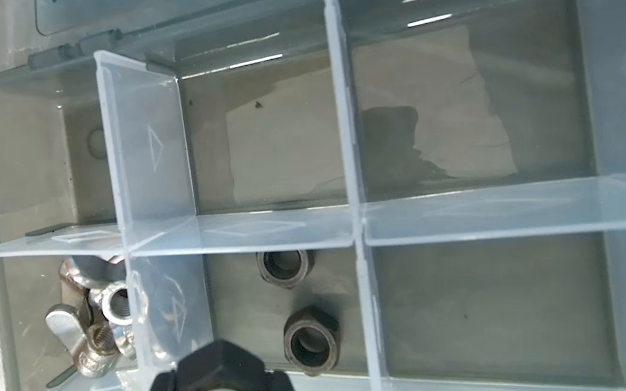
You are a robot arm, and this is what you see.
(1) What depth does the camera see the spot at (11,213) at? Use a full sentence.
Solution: The distance from the camera to the spot at (11,213) is 0.151 m.
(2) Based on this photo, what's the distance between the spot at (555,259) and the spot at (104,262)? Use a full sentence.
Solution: The estimated distance from the spot at (104,262) to the spot at (555,259) is 0.159 m.
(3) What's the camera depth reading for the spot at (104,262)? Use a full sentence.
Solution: The picture puts the spot at (104,262) at a depth of 0.141 m.
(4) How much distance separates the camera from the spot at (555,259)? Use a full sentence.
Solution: The spot at (555,259) appears at a camera distance of 0.160 m.
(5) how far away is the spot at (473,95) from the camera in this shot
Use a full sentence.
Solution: In camera coordinates, the spot at (473,95) has a depth of 0.156 m.
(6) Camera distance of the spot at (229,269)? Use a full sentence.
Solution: Seen from the camera, the spot at (229,269) lies at a depth of 0.178 m.
